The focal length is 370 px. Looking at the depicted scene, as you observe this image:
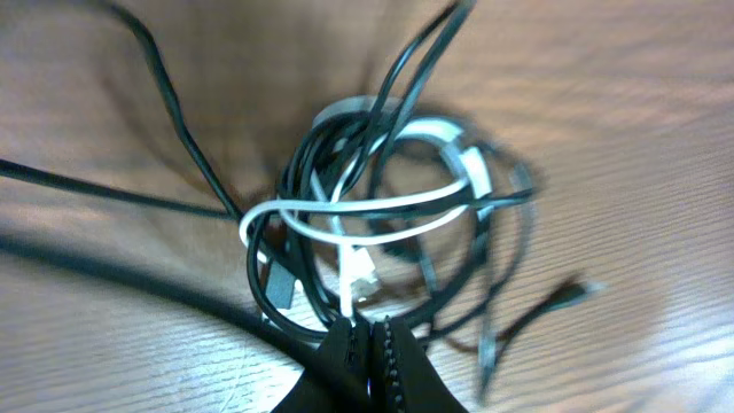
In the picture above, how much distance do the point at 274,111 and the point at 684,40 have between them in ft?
0.947

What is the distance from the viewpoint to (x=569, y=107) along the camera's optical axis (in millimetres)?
234

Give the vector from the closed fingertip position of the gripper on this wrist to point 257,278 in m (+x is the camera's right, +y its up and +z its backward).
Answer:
(-0.052, 0.001, -0.078)

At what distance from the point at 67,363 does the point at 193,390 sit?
5.4 centimetres

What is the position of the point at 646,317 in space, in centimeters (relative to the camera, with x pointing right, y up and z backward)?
(18.8, -7.5, -25.1)

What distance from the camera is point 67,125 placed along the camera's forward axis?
0.533 ft

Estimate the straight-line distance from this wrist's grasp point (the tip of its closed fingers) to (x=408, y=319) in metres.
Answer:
0.102

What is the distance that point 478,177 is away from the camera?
0.611 ft

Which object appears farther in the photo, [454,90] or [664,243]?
[664,243]

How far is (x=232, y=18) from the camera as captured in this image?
0.181 meters

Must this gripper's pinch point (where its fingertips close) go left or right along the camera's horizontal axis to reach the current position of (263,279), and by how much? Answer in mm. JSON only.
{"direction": "left", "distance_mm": 52}

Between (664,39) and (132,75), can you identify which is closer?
(132,75)

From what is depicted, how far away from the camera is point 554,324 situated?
0.231m

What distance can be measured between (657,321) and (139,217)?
1.065ft

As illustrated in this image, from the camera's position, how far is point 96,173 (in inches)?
6.51

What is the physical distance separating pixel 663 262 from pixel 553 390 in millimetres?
120

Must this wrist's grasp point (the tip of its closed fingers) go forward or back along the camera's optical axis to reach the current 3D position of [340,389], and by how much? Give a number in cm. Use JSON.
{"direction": "back", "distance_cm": 3.0}

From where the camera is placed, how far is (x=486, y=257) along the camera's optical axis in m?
0.216

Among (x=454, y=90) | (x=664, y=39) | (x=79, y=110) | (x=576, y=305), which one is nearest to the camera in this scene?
(x=79, y=110)

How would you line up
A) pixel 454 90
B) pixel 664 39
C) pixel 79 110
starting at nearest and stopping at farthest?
pixel 79 110
pixel 454 90
pixel 664 39

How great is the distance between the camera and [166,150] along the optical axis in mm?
173

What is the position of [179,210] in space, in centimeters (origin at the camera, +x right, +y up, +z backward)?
(-9.0, -0.2, -17.4)

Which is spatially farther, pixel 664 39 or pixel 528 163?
pixel 664 39

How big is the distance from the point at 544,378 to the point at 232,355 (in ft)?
0.606

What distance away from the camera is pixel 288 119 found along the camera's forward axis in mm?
188

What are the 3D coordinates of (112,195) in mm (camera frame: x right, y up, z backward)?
(-116, 5, -167)

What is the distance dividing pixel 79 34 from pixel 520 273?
256mm
